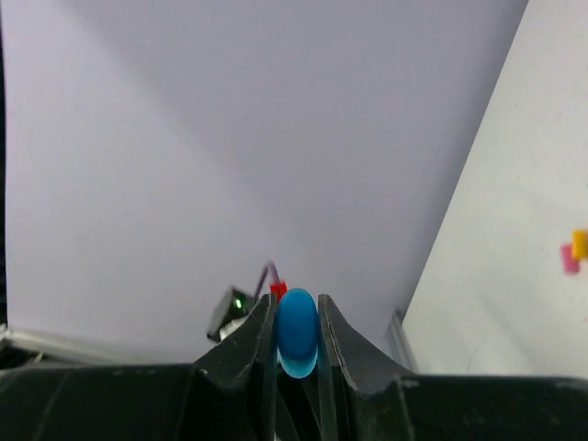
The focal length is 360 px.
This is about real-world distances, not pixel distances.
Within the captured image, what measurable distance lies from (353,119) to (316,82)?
99mm

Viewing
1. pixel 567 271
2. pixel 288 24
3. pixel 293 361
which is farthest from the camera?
pixel 288 24

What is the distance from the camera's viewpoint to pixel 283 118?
27.66 inches

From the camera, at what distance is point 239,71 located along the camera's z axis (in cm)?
67.5

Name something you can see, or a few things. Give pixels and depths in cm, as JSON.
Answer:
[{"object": "blue cap", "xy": [298, 338], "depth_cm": 12.7}]

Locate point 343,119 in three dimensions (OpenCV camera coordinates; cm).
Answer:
(8.1, -20.6, 70.0)

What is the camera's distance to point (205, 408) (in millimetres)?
43

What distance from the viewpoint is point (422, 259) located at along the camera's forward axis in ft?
2.62

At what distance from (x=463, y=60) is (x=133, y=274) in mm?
823

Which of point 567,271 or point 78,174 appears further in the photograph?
point 78,174

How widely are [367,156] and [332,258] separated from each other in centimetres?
23.5

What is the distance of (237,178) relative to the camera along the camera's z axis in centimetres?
74.7

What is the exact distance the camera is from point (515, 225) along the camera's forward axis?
1.635 ft

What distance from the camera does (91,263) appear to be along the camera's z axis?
828 mm

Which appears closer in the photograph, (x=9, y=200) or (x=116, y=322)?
(x=9, y=200)

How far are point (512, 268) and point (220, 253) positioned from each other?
568 millimetres

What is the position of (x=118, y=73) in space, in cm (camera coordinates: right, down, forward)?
(-35.1, -29.2, 68.5)

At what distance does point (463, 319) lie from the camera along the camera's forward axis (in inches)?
22.68
